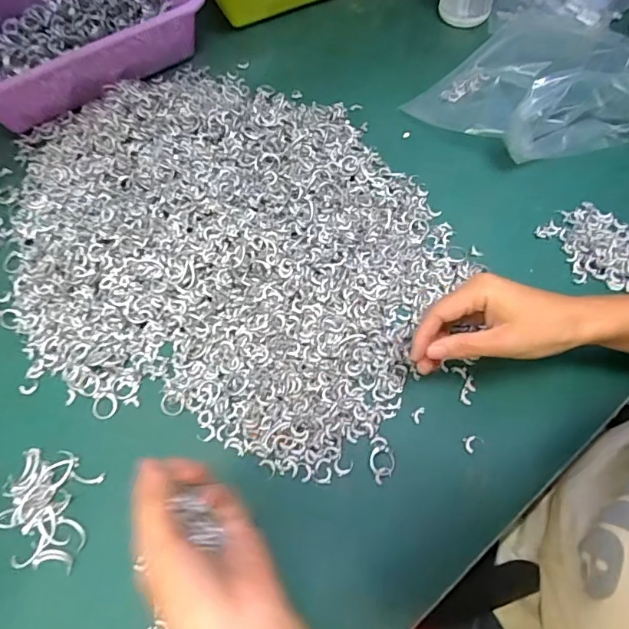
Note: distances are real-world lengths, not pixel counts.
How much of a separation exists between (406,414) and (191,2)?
0.513m

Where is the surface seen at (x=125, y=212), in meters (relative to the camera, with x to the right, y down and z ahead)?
(-0.185, -0.100, 0.492)

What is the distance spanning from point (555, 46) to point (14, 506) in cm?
75.0

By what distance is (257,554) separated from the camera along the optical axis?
294mm

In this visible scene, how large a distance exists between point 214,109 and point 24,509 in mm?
422

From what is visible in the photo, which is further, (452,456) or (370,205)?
(370,205)

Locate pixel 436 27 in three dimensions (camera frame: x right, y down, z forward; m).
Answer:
(0.162, -0.379, 0.659)

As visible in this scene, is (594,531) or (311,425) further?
(311,425)

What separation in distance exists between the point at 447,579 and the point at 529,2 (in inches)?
27.71

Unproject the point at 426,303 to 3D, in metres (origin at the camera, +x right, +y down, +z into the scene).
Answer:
(0.103, -0.010, 0.460)

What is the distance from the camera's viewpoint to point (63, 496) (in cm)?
40.1

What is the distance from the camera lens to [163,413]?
0.429m

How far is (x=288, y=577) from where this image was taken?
372mm

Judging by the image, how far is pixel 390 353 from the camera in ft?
1.440

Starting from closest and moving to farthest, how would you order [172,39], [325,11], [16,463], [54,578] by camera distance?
[54,578], [16,463], [172,39], [325,11]

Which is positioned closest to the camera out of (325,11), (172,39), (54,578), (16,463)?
(54,578)

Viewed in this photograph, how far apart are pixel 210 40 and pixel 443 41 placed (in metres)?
0.304

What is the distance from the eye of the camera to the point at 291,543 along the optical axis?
1.253ft

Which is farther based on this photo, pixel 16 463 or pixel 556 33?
pixel 556 33

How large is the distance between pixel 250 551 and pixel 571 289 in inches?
14.32

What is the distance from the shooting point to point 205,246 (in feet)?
1.518

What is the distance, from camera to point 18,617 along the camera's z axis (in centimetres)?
36.6

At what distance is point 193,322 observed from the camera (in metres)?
0.454
